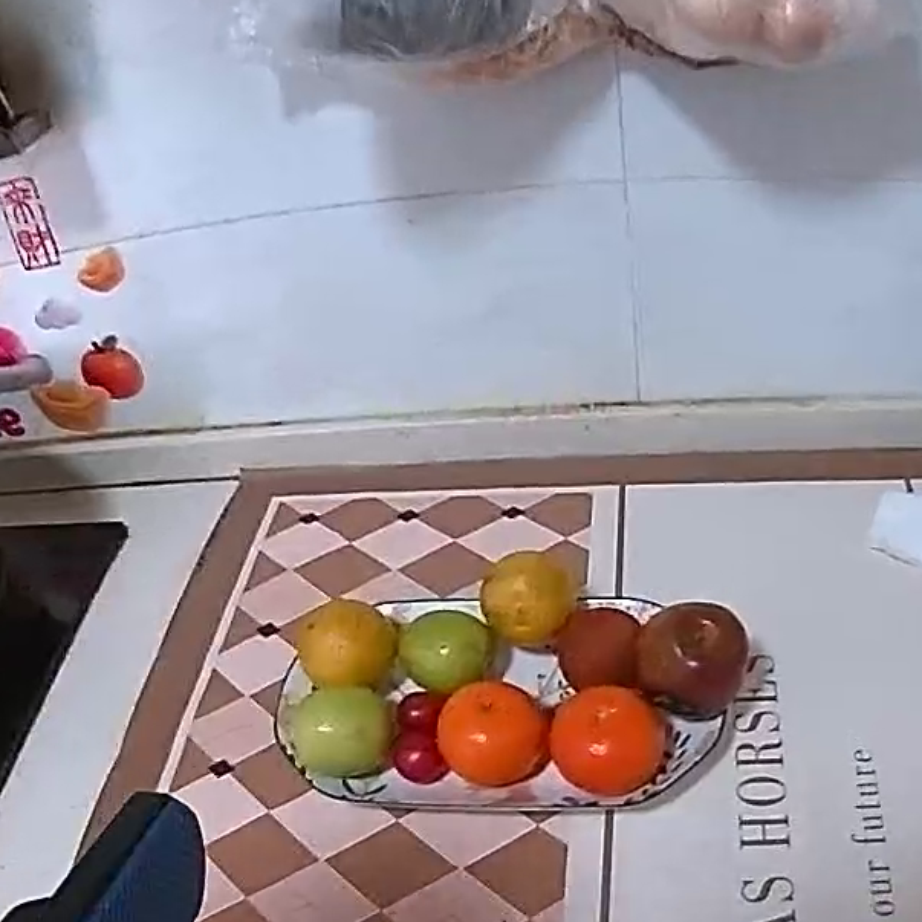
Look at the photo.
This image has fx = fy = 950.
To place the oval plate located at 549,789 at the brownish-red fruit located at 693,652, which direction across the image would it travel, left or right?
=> right
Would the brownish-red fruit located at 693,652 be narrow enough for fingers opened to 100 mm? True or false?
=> true
